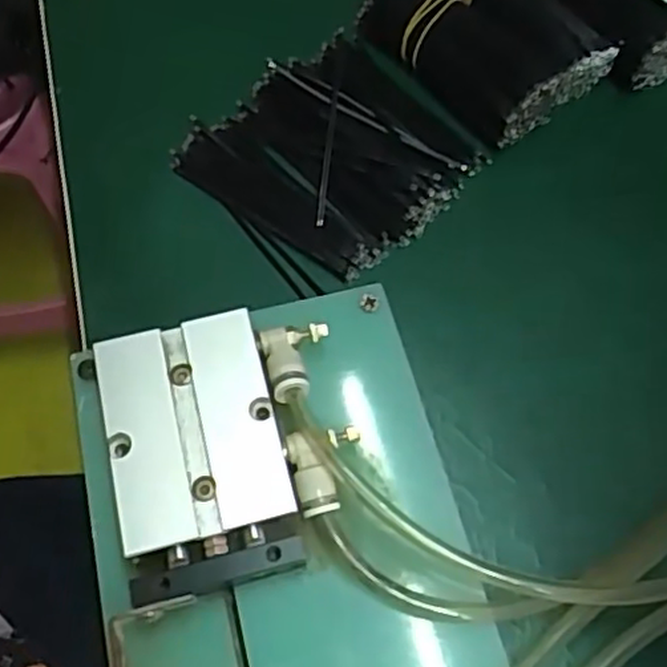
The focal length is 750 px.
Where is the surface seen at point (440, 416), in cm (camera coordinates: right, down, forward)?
(4.0, 3.1, 28.2)

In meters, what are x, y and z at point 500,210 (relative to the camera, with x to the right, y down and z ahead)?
(0.074, -0.054, 0.327)

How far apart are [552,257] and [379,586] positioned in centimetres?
16.0

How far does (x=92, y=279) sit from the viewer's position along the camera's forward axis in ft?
1.015

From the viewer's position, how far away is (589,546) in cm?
26.0

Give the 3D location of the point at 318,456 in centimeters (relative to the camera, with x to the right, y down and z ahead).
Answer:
(-0.5, 4.0, 24.7)

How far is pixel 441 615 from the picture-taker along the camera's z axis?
238 mm

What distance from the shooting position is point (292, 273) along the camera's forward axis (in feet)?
1.030

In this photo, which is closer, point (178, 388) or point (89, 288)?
point (178, 388)

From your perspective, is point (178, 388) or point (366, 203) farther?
point (366, 203)

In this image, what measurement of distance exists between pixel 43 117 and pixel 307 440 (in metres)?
0.604

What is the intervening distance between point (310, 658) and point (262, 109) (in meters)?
0.232

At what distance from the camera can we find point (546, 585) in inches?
9.15

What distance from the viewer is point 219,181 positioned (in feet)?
1.075

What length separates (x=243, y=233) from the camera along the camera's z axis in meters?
0.318

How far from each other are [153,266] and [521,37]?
195mm

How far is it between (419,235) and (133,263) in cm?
12.2

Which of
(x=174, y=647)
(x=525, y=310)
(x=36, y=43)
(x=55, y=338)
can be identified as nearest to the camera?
(x=174, y=647)

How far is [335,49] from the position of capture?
0.357m

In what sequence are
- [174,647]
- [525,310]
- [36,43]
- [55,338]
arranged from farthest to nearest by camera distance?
1. [55,338]
2. [36,43]
3. [525,310]
4. [174,647]

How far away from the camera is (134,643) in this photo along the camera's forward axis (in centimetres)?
23.7

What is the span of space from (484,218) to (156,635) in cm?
20.9
